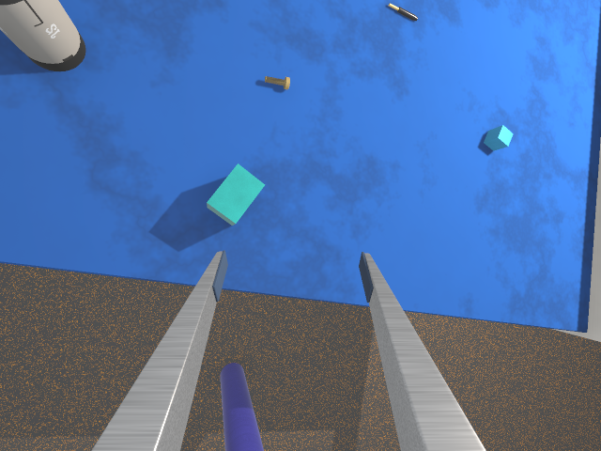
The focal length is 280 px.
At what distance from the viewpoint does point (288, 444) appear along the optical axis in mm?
1147

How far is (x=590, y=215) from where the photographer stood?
1.891 ft

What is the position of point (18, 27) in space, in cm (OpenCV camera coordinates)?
(-24.4, -17.1, 24.5)

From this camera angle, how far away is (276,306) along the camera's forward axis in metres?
1.155

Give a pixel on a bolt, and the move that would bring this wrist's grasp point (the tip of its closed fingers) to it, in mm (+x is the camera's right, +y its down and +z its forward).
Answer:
[278, 82], offset (-26, -205, 249)

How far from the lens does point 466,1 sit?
497mm

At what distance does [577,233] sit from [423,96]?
1.403 feet

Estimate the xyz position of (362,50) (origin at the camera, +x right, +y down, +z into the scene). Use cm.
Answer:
(9.5, -26.6, 42.9)

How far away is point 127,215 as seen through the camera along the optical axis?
0.324m

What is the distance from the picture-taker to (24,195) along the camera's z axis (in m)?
0.296

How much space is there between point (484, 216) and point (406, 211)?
0.161 m

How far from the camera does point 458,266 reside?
46.8 cm

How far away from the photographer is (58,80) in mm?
309

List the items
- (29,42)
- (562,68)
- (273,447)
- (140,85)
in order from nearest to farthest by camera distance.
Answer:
(29,42) < (140,85) < (562,68) < (273,447)

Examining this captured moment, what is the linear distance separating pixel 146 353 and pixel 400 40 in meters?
1.171

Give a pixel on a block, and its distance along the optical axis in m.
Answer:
[235, 194], 0.310 m

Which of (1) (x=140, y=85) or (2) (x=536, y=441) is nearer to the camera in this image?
(1) (x=140, y=85)

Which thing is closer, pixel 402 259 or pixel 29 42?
pixel 29 42

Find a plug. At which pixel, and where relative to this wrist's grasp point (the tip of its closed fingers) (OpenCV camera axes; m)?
(404,12), offset (0.167, -0.351, 0.321)

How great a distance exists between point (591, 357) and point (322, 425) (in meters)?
1.775
